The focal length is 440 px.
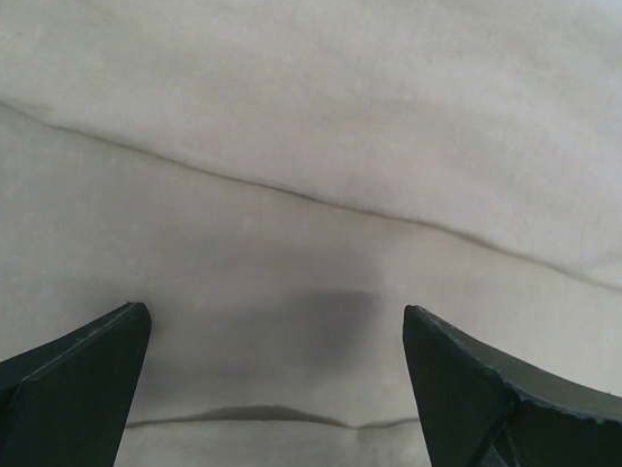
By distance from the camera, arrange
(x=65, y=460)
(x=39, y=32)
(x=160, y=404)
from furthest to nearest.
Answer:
(x=160, y=404) → (x=39, y=32) → (x=65, y=460)

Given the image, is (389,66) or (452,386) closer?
(452,386)

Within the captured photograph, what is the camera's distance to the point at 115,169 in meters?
0.14

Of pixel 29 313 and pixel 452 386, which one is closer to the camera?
pixel 452 386

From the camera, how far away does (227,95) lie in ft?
0.47

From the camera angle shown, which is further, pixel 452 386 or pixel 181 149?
pixel 181 149

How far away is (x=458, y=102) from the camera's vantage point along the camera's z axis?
0.16m

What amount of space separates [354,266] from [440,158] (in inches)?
2.01

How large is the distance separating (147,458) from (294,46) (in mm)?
154

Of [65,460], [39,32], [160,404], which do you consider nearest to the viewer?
[65,460]

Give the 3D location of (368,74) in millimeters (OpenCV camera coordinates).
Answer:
(20, -55, 154)

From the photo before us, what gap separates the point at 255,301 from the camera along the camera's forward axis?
156 millimetres

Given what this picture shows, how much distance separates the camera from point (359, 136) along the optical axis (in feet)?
0.51

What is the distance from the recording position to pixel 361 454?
17.5 centimetres

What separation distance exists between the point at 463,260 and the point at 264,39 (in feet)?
0.36

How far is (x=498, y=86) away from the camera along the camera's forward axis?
165 mm

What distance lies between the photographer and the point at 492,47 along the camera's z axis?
0.16 m

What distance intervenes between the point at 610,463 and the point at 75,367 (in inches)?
3.92

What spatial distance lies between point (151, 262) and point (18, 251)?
0.04 meters

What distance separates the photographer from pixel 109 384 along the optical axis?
0.11 meters

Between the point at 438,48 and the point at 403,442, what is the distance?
0.503 feet

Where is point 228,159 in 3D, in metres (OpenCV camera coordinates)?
(-0.028, -0.025, 0.147)

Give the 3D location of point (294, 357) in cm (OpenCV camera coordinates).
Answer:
(-0.6, 4.6, 16.2)
